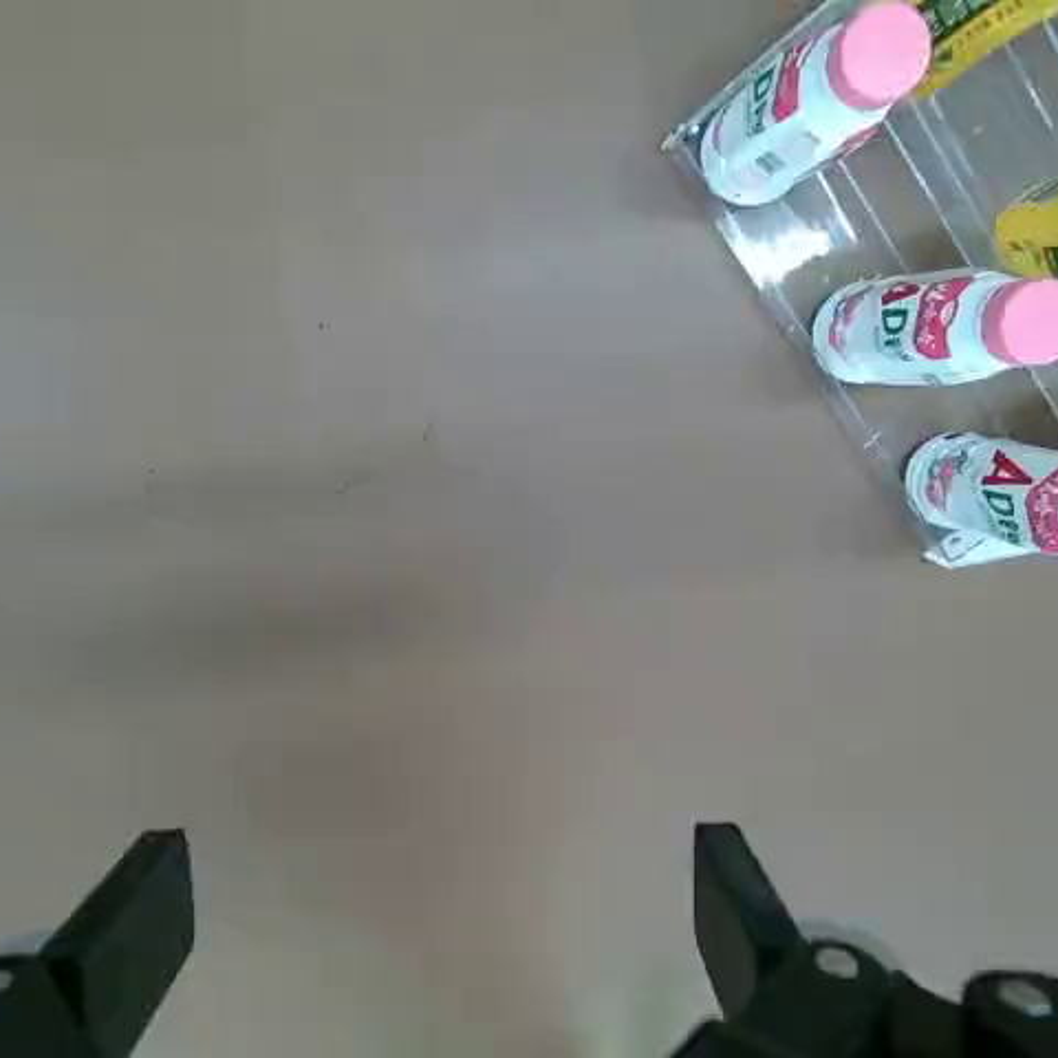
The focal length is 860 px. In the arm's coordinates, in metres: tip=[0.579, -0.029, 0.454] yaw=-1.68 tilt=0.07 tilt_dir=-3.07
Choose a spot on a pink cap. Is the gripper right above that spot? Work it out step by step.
Pink cap: at (1034, 318)
Going straight down, the gripper lands at: (477, 493)
Error right in the picture ~ 0.255 m
Error up in the picture ~ 0.104 m
Picture right, in the arm's axes = (cos(yaw), sin(yaw)) = (cos(-1.68), sin(-1.68)) = (-0.109, -0.994)
Picture up, in the arm's axes = (-sin(yaw), cos(yaw)) = (0.994, -0.109)
Move = error right * picture right + error up * picture up = 0.255 * (-0.109, -0.994) + 0.104 * (0.994, -0.109) = (0.076, -0.265) m
Goal = tip + move = (0.579, -0.029) + (0.076, -0.265) = (0.655, -0.294) m
Distance to move = sqrt(0.076**2 + (-0.265)**2) = 0.276 m
Lined up (within 0.02 m)? 0.276 >= 0.02, so no
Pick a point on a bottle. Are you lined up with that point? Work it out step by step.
Bottle: at (818, 98)
Going straight down, the gripper lands at: (477, 493)
Error right in the picture ~ 0.161 m
Error up in the picture ~ 0.205 m
Picture right, in the arm's axes = (cos(yaw), sin(yaw)) = (cos(-1.68), sin(-1.68)) = (-0.109, -0.994)
Picture up, in the arm's axes = (-sin(yaw), cos(yaw)) = (0.994, -0.109)
Move = error right * picture right + error up * picture up = 0.161 * (-0.109, -0.994) + 0.205 * (0.994, -0.109) = (0.186, -0.182) m
Goal = tip + move = (0.579, -0.029) + (0.186, -0.182) = (0.765, -0.211) m
Distance to move = sqrt(0.186**2 + (-0.182)**2) = 0.260 m
Lined up (within 0.02 m)? 0.260 >= 0.02, so no
